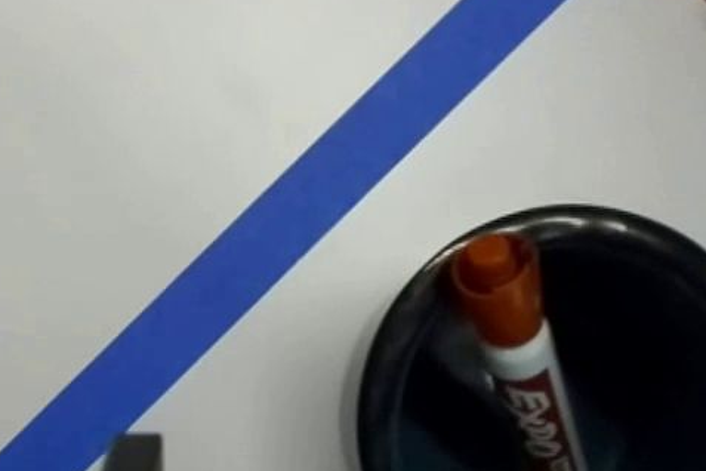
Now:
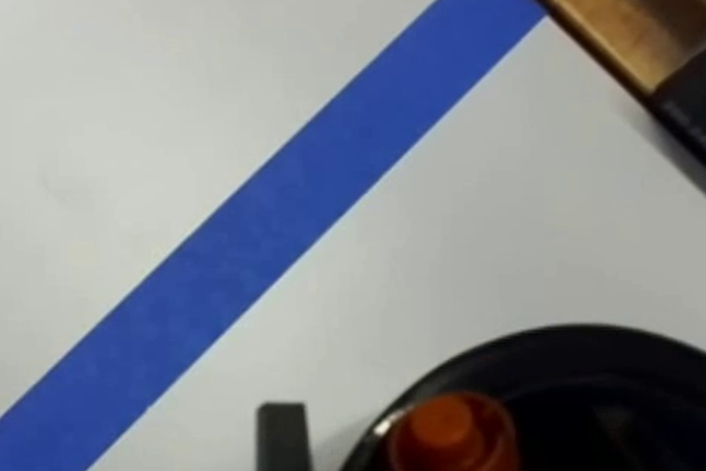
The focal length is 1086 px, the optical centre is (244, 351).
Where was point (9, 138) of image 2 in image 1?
[193, 48]
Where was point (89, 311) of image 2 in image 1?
[254, 185]
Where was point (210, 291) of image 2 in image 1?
[347, 169]
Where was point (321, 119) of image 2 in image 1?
[440, 27]
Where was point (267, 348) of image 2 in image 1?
[390, 215]
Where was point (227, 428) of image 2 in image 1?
[358, 276]
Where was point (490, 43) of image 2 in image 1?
out of view
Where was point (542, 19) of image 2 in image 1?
out of view
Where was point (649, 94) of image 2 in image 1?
out of view
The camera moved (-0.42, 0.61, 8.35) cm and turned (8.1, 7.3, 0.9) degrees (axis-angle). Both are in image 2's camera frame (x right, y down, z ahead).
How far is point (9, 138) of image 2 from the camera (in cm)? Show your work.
In image 1: (193, 48)
Lens distortion: small
With the camera's turn undone = (193, 48) rotated by (-8.1, -7.3, -0.9) degrees = (52, 207)
Shift in y = 207 − 138 = 69 px
Pixels from centre = 207 − 351 = -144 px
Depth = (focal length × move down − pixels from centre × move ahead) / shift = (1086 × 0.61 − (-144) × 8.35) / 69 = (662.46 − (-1202.4)) / 69 = 1864.86 / 69 = 27.0 cm
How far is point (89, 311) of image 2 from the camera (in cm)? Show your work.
In image 1: (254, 185)
Lens distortion: small
With the camera's turn undone = (254, 185) rotated by (-8.1, -7.3, -0.9) degrees = (114, 340)
Shift in y = 340 − 311 = 29 px
Pixels from centre = 340 − 351 = -11 px
Depth = (focal length × move down − pixels from centre × move ahead) / shift = (1086 × 0.61 − (-11) × 8.35) / 29 = (662.46 − (-91.85)) / 29 = 754.31 / 29 = 26.0 cm
